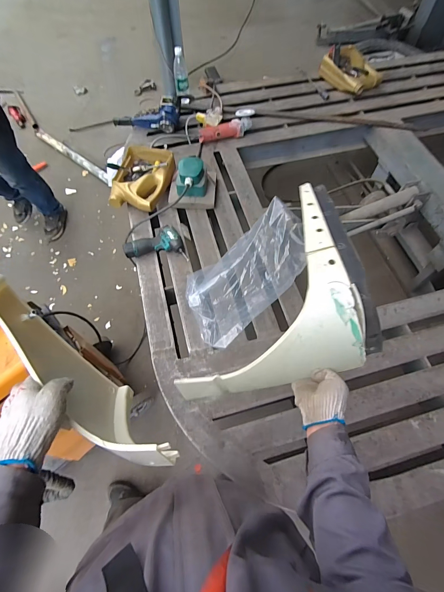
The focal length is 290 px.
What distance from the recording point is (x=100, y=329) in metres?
1.50

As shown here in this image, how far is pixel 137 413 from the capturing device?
49.04 inches

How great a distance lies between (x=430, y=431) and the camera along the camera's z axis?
2.656ft

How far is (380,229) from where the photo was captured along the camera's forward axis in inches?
51.04

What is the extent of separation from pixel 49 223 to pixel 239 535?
192.8 centimetres

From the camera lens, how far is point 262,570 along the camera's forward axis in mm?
269

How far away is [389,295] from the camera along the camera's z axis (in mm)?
1733

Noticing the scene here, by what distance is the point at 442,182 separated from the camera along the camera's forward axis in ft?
4.15

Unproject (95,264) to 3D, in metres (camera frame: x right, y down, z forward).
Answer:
(-0.751, -0.186, 1.696)

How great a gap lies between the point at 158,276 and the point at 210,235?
10.37 inches

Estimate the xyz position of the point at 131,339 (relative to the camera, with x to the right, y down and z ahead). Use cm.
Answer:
(-46.6, 22.3, 147.1)

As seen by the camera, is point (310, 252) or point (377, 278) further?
point (377, 278)

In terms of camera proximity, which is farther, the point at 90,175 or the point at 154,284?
the point at 90,175

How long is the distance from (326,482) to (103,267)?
158.7cm

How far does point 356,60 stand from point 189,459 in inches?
88.11

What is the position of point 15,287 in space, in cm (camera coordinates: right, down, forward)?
(-117.1, -4.9, 162.4)

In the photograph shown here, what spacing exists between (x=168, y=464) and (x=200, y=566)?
5.35 inches

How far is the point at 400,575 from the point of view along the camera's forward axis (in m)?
0.34

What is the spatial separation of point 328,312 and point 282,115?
1.26 meters

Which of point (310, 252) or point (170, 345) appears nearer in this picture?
point (310, 252)

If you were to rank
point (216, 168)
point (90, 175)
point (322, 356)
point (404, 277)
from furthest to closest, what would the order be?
1. point (90, 175)
2. point (404, 277)
3. point (216, 168)
4. point (322, 356)

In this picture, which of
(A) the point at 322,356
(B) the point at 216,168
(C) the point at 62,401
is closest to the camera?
(C) the point at 62,401

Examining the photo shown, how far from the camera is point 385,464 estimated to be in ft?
2.49
